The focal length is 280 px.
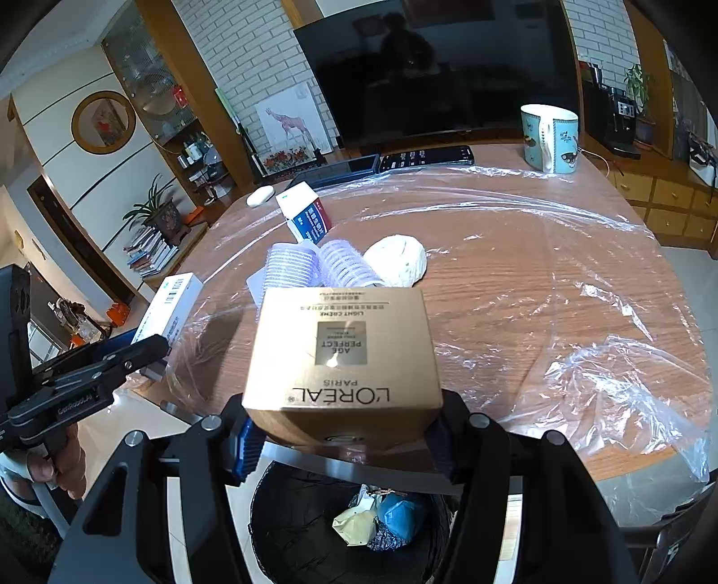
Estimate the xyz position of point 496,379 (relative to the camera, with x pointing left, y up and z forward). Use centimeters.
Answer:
(-9.4, -4.8, 15.0)

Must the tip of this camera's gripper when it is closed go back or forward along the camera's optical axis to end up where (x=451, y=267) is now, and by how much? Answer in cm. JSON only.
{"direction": "forward", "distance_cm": 9.2}

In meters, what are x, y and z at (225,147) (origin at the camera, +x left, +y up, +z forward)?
(0.796, 1.028, 1.494)

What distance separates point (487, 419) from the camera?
74mm

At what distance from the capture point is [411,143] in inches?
46.65

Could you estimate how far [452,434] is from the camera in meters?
0.072

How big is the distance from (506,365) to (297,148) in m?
1.548

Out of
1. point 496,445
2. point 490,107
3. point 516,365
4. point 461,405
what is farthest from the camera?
point 490,107

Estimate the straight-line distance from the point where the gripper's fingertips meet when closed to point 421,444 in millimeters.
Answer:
66

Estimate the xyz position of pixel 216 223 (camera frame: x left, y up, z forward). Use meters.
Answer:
(0.260, 0.159, 0.502)

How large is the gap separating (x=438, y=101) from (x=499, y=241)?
1121mm

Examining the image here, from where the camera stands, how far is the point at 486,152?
13.18 inches

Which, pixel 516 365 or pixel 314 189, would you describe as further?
pixel 314 189

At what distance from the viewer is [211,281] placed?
35.4 centimetres

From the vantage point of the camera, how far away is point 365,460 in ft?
0.488

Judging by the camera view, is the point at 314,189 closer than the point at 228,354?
No

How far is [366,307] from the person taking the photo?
0.293 ft

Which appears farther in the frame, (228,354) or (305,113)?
(305,113)

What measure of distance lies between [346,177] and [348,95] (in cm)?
97.0

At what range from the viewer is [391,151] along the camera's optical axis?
1.244m

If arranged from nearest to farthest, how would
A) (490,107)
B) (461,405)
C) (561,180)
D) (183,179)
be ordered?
(461,405) < (561,180) < (490,107) < (183,179)

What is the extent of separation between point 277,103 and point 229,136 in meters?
0.392

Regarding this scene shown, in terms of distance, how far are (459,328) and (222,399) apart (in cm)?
20.3

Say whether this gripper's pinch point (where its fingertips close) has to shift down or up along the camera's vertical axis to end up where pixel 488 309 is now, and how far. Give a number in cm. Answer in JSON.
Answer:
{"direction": "up", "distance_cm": 3.2}

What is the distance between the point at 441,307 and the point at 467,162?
25.0 cm

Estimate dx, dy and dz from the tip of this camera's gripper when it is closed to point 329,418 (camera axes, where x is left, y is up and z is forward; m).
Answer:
(0.006, 0.004, -0.056)

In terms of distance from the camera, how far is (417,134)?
1.088m
